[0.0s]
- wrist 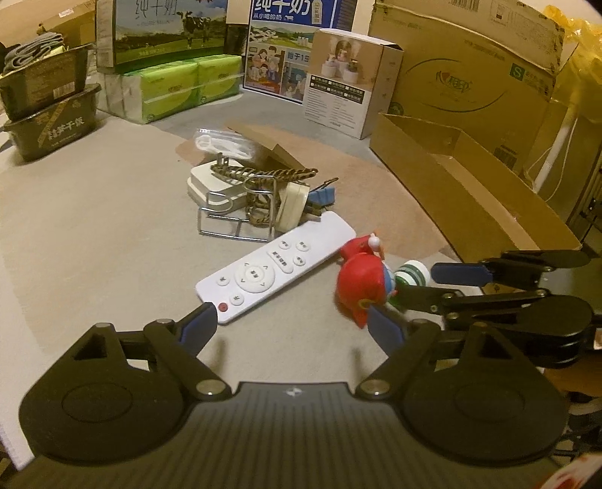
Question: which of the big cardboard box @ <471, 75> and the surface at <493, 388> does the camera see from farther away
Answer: the big cardboard box @ <471, 75>

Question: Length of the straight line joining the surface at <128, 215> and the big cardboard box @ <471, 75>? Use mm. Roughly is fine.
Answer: 598 millimeters

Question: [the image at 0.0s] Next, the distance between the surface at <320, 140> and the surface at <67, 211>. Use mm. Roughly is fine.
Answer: 382 millimeters

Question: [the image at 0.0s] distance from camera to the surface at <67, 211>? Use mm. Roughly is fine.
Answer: 245 millimeters

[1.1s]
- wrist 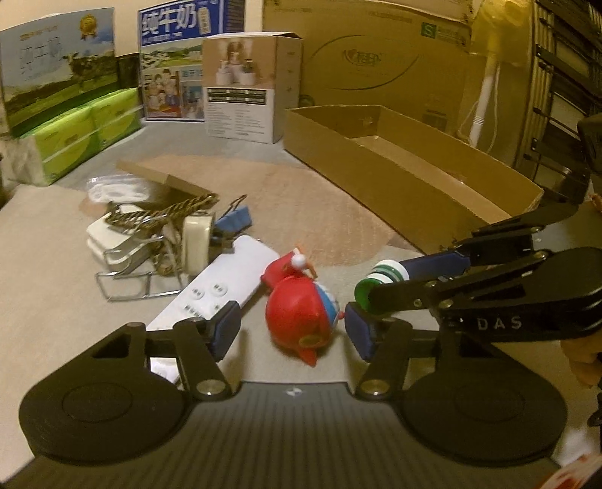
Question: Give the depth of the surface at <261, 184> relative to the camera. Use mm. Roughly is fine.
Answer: 333 millimeters

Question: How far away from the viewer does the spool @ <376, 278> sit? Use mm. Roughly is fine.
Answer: 175 millimeters

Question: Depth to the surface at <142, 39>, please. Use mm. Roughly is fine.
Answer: 424 millimeters

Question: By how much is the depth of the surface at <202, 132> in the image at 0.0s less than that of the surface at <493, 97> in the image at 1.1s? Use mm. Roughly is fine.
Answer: 398 millimeters

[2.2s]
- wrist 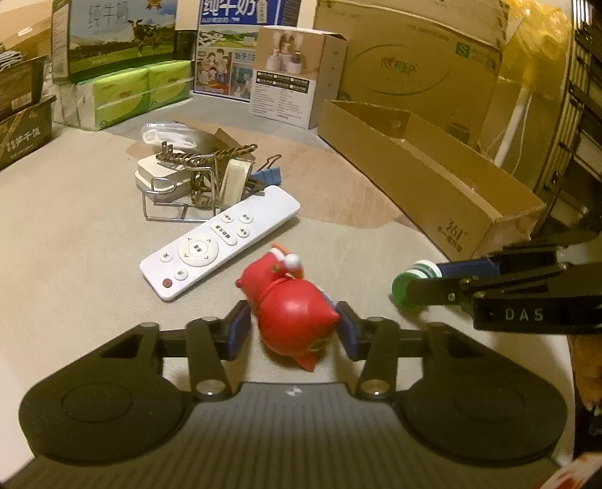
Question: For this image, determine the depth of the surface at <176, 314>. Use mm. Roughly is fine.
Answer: 169 millimeters

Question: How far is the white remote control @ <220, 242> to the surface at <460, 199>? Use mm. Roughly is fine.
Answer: 218 millimeters

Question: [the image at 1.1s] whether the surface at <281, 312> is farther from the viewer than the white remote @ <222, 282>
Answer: no

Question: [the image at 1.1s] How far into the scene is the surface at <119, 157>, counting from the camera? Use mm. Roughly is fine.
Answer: 388 millimeters

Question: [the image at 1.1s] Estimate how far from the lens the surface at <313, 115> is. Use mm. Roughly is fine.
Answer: 403 millimeters

